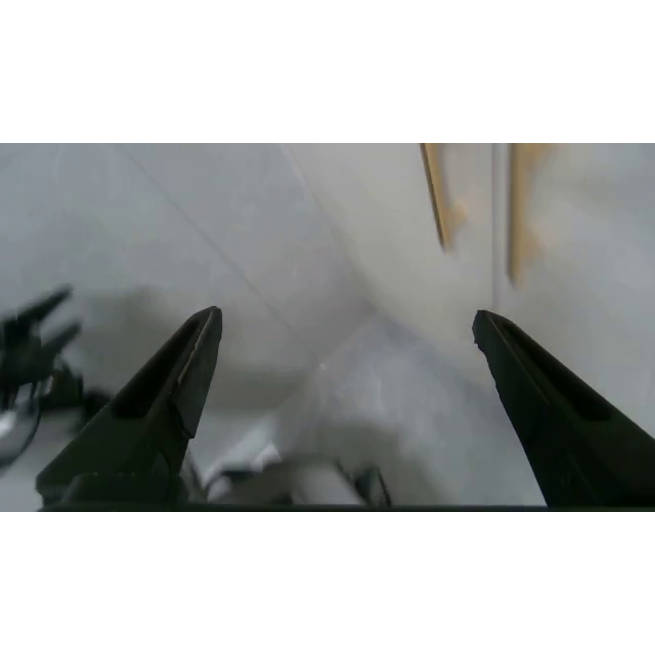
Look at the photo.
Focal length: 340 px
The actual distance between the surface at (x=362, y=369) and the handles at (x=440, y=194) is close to 70 cm.
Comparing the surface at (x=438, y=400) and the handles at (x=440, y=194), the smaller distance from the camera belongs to the handles at (x=440, y=194).
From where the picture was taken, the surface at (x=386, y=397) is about 89 cm away.
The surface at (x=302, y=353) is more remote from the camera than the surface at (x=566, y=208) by 70 cm.
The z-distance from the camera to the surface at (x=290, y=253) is 73 cm.
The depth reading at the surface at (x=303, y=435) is 95 cm.
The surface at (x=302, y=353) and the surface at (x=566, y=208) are 76 cm apart.
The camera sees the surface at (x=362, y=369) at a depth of 96 cm.
